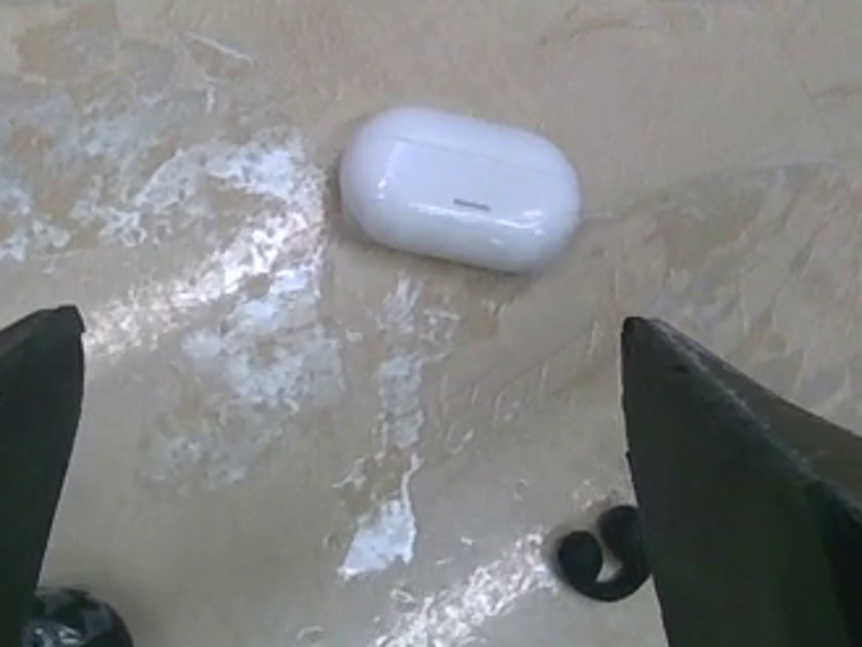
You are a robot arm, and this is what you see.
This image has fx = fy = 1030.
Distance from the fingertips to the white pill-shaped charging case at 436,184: 0.12 meters.
